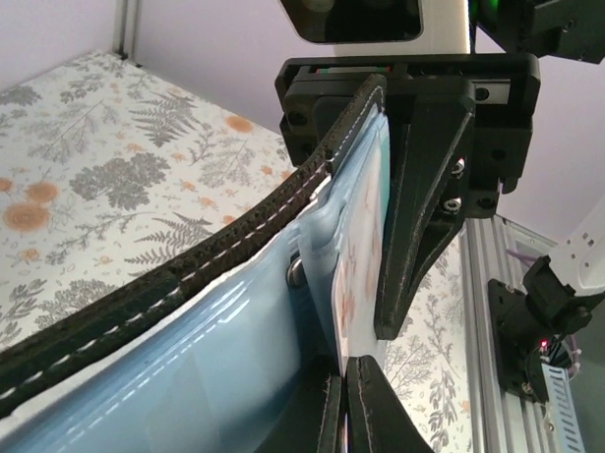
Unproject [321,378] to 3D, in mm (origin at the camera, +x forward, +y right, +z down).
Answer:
(79, 4, 28)

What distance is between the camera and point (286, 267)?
0.255ft

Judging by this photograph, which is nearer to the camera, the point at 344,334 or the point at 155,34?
the point at 344,334

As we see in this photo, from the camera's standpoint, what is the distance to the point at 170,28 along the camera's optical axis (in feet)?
2.53

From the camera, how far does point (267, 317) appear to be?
2.96 inches

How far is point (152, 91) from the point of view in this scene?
0.72m

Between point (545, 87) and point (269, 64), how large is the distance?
18.74 inches

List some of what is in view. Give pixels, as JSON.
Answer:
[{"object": "whitish-with-red credit card", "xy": [357, 276]}]

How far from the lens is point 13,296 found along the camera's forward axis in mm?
410

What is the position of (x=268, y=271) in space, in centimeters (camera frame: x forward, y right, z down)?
(7.4, -0.6, 0.8)

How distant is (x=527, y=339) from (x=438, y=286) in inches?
5.53

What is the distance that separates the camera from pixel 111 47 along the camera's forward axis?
78.9cm

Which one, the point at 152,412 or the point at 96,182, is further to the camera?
the point at 96,182

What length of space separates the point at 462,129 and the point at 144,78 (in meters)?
0.71

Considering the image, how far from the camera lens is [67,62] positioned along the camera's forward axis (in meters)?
0.69

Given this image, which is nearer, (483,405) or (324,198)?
(324,198)

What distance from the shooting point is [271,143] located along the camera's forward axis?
0.74 m

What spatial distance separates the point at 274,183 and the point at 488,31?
0.46 meters
